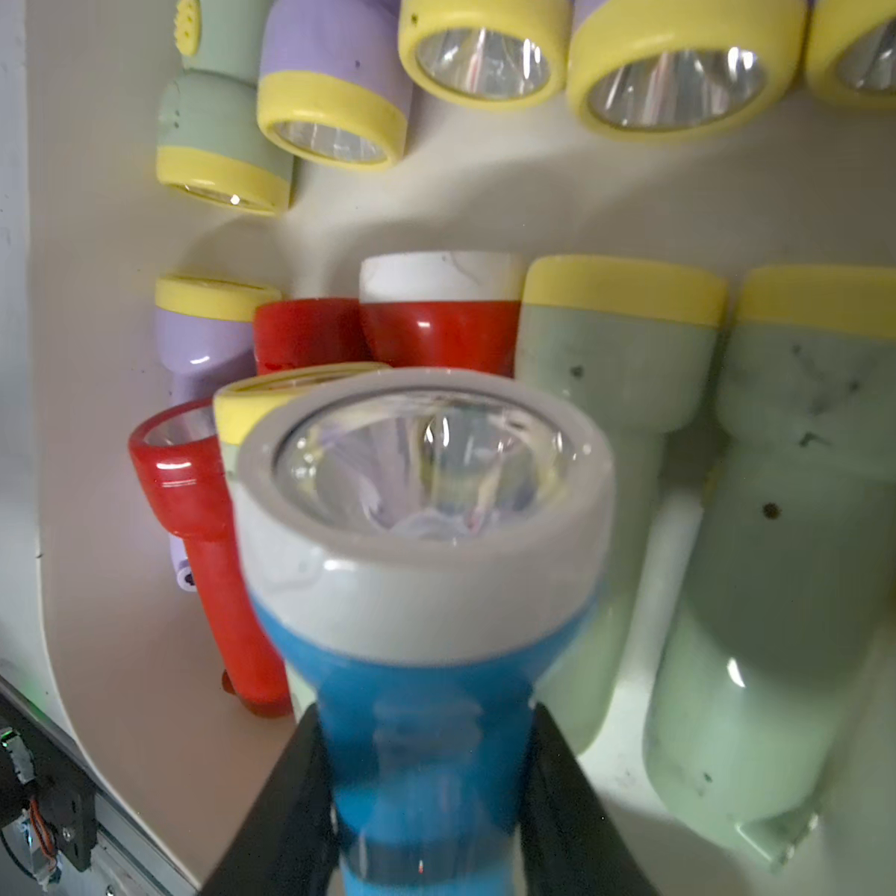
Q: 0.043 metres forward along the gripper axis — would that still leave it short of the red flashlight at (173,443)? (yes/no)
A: Yes
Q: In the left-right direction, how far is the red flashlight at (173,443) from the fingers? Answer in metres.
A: Centering the tool tip on the red flashlight at (173,443) calls for a sideways translation of 0.084 metres to the left.
